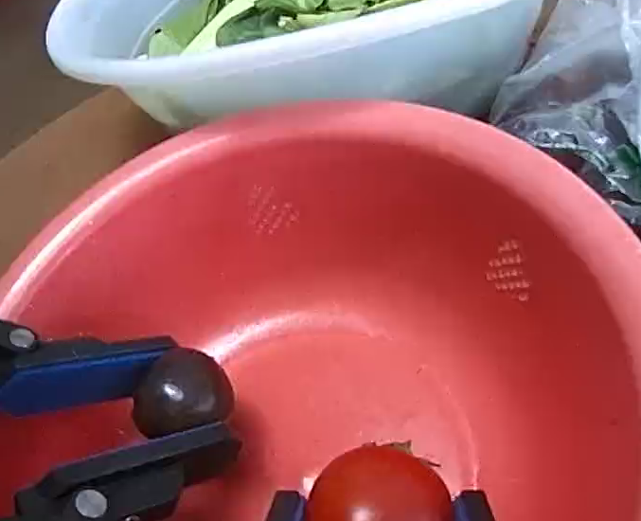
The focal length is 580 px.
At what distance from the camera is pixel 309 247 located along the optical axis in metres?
0.187

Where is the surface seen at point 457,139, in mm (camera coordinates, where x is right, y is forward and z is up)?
(36, 152, 33)

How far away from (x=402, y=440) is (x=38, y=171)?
0.850ft

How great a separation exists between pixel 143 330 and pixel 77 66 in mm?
93

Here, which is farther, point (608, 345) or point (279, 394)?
point (279, 394)

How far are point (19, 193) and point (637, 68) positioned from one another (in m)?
0.302

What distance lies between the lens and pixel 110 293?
7.03 inches

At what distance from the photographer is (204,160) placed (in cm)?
17.6

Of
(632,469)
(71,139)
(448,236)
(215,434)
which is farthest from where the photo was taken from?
(71,139)

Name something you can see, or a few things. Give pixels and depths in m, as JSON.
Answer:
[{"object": "empty red colander", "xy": [375, 233], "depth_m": 0.176}, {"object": "red tomato", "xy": [380, 517], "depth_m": 0.105}]

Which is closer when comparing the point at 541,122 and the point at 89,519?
the point at 89,519

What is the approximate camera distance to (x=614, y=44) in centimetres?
15.1

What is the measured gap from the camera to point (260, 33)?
0.228 m

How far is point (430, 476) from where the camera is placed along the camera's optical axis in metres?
0.114

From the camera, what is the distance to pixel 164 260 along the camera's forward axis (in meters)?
0.185

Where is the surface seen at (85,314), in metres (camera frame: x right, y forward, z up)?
(-0.075, 0.175, -0.015)

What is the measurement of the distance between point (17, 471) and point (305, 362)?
97 mm

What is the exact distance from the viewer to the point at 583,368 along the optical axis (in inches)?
4.86
